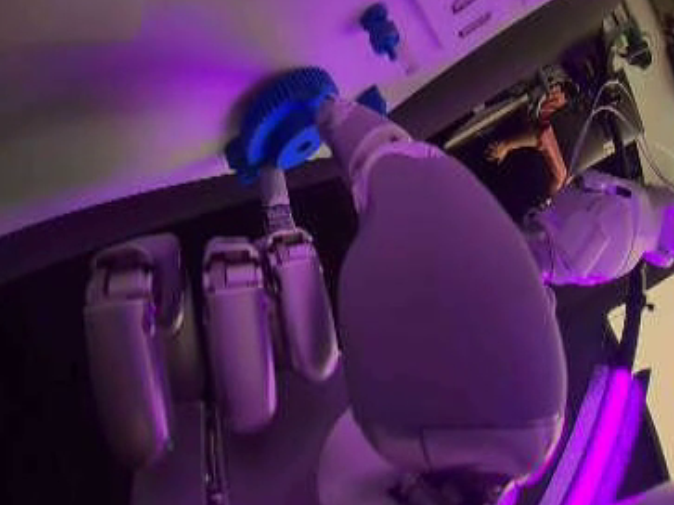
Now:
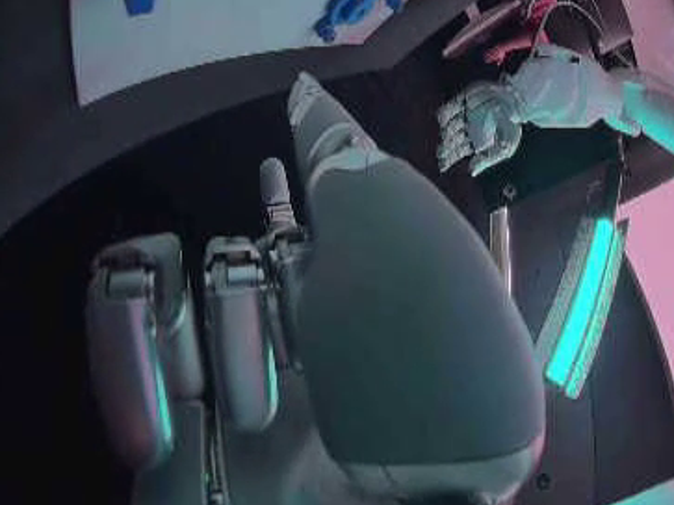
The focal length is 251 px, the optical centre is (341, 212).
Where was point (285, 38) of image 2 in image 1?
[170, 175]
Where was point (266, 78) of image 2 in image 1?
[177, 211]
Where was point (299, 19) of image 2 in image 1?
[182, 152]
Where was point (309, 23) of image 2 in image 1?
[208, 153]
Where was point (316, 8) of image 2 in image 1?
[210, 133]
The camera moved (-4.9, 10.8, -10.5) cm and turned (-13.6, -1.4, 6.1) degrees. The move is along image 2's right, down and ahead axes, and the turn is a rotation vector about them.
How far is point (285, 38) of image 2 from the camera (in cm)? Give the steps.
Match in image 1: (170, 175)
Lens distortion: too large to triangulate
Depth ~ 23.8 cm
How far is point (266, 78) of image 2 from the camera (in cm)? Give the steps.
Match in image 1: (177, 211)
Lens distortion: too large to triangulate
Depth ~ 30.6 cm
